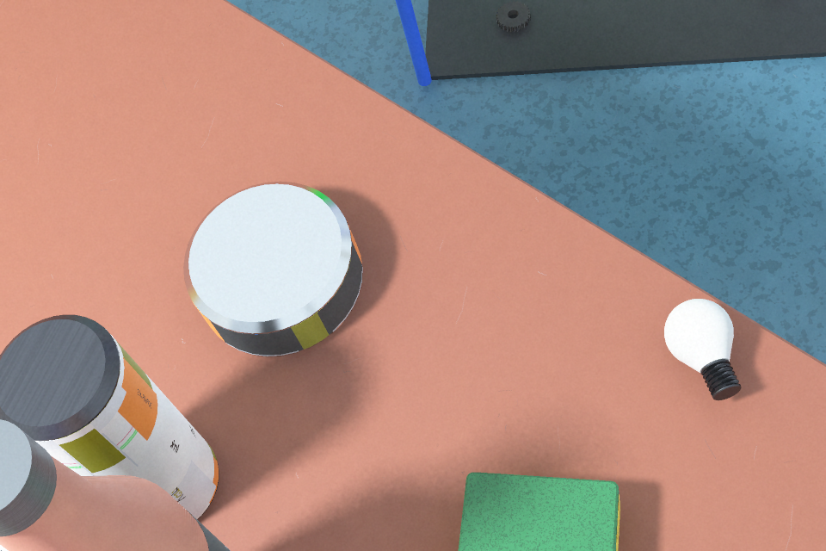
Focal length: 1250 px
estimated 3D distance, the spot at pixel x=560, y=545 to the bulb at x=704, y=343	112 millimetres
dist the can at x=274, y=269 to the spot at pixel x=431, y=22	985 millimetres
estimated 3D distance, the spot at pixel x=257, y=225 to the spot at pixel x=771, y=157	897 millimetres
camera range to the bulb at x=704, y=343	554 millimetres
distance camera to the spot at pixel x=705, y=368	556 millimetres
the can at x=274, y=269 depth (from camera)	601 millimetres
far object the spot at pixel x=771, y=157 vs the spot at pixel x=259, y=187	the spot at pixel x=771, y=157
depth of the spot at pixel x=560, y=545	520 millimetres
